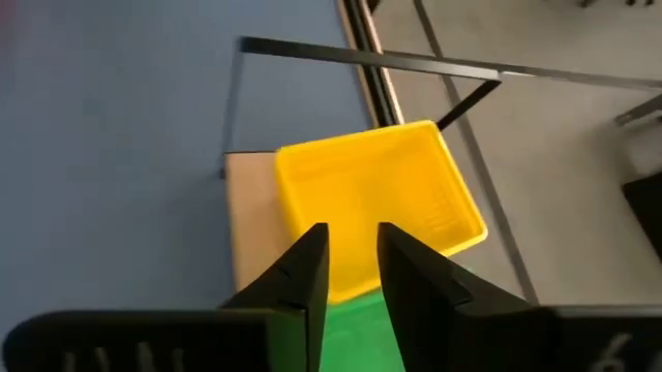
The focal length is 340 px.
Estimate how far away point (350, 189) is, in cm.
31.5
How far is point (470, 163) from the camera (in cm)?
158.9
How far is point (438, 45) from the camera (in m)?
1.85
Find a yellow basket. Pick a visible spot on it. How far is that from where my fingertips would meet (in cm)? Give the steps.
Where the fingertips would meet: pixel (360, 243), depth ≈ 10.9 cm
Yellow basket: pixel (370, 177), depth ≈ 32.6 cm
Ahead = object depth - fingertip depth = 32.6 - 10.9 = 21.7 cm
Right of the fingertips ≈ 3.1 cm
Down from the fingertips ≈ -2.7 cm
Total distance = sqrt(ahead^2 + right^2 + down^2) = sqrt(21.7^2 + 3.1^2 + (-2.7)^2) = 22.1 cm
